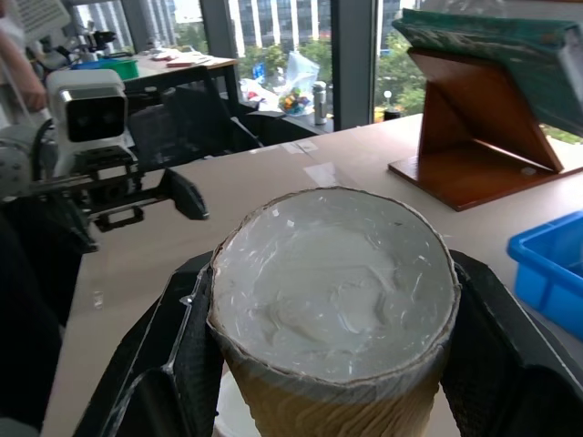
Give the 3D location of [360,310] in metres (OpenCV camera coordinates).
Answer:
(0.015, 0.019, 0.075)

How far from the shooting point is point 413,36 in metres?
0.483

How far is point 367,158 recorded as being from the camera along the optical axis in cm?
66.5

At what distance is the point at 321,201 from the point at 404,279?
31 mm

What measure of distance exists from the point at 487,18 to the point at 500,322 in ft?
1.321

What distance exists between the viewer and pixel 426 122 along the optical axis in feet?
2.005

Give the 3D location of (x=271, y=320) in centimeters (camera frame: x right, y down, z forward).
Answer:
(-0.3, 2.1, 7.4)

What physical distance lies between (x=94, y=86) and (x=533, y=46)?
37.6 centimetres

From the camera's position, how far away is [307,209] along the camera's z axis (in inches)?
3.78

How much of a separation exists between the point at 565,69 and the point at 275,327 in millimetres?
397

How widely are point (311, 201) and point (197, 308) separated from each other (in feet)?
0.138

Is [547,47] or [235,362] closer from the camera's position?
[235,362]

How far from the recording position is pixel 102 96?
25.8 centimetres

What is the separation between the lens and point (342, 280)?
0.081m

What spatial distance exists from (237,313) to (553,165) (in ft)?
2.019

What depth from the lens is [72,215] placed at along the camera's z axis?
0.261 metres

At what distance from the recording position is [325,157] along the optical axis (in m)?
0.694

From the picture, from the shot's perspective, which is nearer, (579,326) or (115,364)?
(115,364)

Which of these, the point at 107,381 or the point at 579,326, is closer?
the point at 107,381

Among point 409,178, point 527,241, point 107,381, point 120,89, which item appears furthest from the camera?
point 409,178

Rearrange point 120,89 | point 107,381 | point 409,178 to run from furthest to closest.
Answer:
point 409,178
point 120,89
point 107,381

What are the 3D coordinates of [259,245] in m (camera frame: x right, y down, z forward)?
(-0.007, 0.007, 0.089)

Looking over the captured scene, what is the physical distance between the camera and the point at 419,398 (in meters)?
0.068
